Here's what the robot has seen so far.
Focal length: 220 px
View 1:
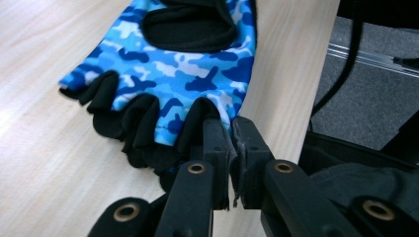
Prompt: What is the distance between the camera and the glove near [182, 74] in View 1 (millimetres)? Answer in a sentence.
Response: The glove near [182, 74] in View 1 sits about 90 mm away.

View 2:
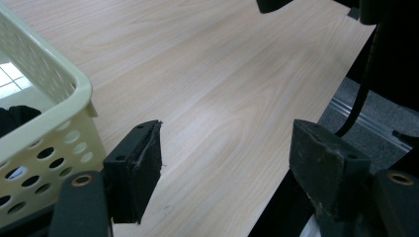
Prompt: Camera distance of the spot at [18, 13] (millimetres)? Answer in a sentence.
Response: I'd estimate 261 mm.

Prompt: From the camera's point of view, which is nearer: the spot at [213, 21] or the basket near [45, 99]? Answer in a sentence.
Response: The basket near [45, 99] is closer to the camera.

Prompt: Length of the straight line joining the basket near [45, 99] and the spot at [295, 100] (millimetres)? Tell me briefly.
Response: ~257 mm

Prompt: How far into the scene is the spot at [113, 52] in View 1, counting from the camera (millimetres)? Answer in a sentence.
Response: The camera is 97 mm from the spot at [113, 52] in View 1.

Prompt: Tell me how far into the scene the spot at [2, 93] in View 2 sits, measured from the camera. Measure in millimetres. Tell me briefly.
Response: Maybe 193 mm.

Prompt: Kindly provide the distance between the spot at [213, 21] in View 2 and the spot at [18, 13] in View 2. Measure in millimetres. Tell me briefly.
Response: Close to 247 mm.

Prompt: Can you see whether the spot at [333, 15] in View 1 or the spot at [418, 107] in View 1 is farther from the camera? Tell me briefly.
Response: Farther: the spot at [418, 107] in View 1

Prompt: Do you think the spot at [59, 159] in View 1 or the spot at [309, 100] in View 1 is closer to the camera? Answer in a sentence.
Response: It's the spot at [59, 159] in View 1.

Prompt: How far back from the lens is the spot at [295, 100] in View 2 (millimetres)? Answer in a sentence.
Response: I'd estimate 248 mm.

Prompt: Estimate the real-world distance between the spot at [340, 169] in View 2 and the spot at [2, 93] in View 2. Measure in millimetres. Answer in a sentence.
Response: It's about 264 mm.

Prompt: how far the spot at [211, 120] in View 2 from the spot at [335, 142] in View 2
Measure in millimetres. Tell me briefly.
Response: Looks like 144 mm.

